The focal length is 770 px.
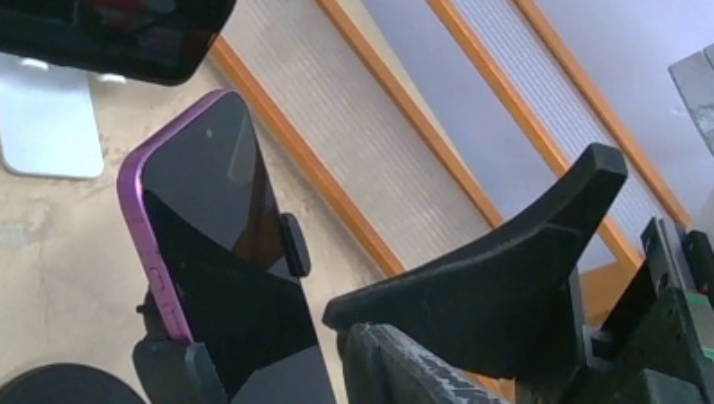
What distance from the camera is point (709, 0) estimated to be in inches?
28.41

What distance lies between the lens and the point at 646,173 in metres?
0.674

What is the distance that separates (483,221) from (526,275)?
480mm

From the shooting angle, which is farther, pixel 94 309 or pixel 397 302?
pixel 94 309

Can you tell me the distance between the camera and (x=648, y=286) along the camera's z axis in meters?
0.258

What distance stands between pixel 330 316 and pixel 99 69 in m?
0.217

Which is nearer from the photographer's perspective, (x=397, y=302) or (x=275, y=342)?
(x=275, y=342)

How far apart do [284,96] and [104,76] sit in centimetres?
21.3

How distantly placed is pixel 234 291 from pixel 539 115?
0.423m

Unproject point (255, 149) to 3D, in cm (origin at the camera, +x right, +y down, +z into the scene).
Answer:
(-3.5, -1.7, 25.6)

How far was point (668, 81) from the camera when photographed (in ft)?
2.494

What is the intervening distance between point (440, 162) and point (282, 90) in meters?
0.190

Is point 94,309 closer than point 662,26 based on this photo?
Yes

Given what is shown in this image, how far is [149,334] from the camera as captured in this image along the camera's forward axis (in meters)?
0.220

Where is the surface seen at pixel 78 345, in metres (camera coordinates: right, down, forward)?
(-0.151, 0.078, 0.398)

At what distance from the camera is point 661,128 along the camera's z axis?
2.553 ft

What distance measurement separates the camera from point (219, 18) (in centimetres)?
45.0

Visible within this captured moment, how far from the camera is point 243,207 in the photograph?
24.6 cm

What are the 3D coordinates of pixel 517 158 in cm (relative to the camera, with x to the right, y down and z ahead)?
(15.2, -4.2, 80.0)

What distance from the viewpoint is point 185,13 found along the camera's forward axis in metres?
0.434

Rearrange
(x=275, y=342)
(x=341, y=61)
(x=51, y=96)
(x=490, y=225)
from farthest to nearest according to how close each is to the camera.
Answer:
(x=490, y=225), (x=341, y=61), (x=51, y=96), (x=275, y=342)

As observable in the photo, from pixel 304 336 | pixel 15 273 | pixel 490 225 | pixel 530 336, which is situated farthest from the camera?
pixel 490 225

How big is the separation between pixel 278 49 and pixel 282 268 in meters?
0.410
